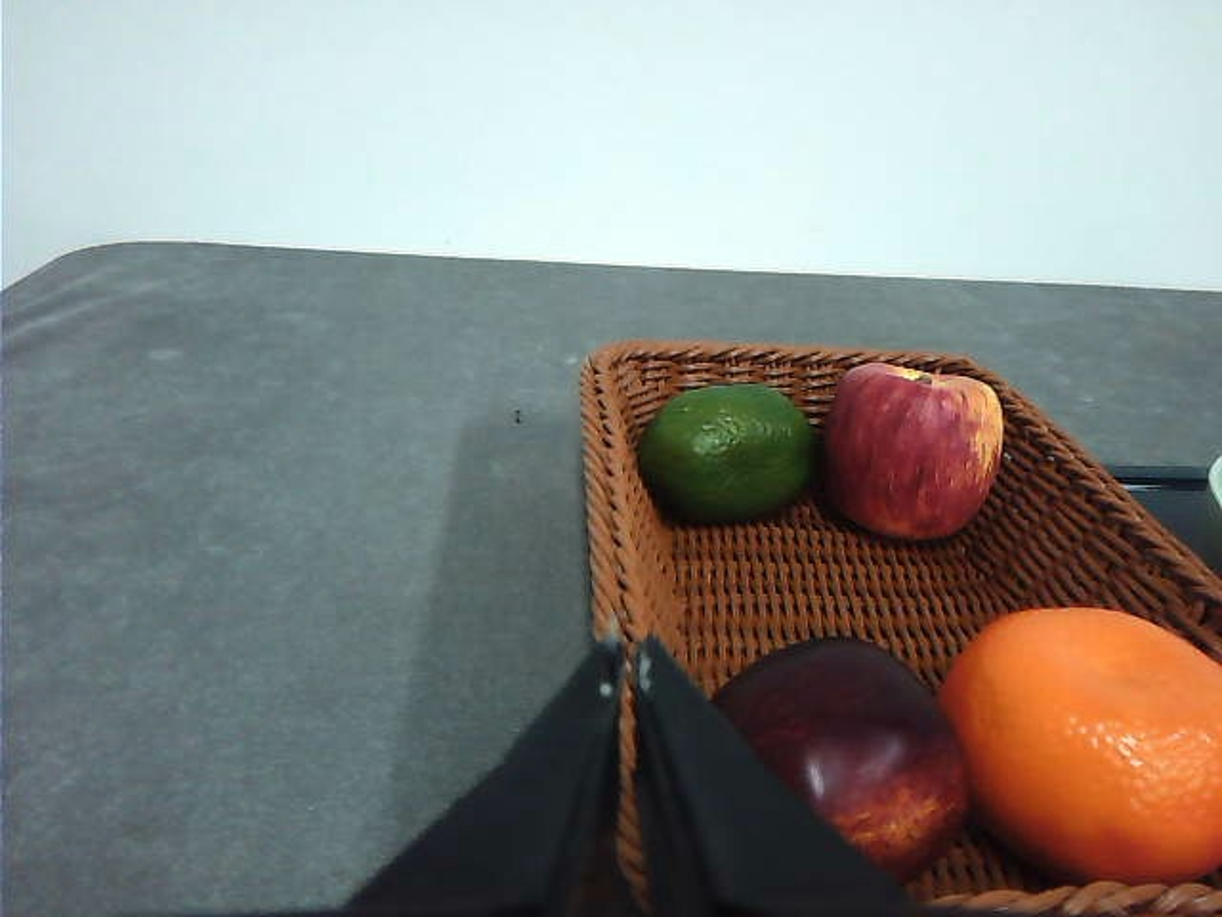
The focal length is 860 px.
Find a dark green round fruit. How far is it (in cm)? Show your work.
Pixel: (728, 451)
Opposite edges: (723, 384), (730, 523)
Size in the image = √((730 − 723)² + (523 − 384)²) = 139 px
True size ≈ 5.8 cm
Depth = focal length × true size ÷ size in the image = 860 × 5.8 ÷ 139 = 35.9 cm
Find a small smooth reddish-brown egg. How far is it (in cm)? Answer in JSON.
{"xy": [852, 747], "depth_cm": 19.8}
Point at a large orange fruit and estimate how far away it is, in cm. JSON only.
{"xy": [1093, 736], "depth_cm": 21.0}
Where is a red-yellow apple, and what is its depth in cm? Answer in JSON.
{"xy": [915, 449], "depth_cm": 33.7}
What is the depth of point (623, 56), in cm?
64.5
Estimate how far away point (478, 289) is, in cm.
65.7
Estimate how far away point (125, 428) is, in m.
0.43
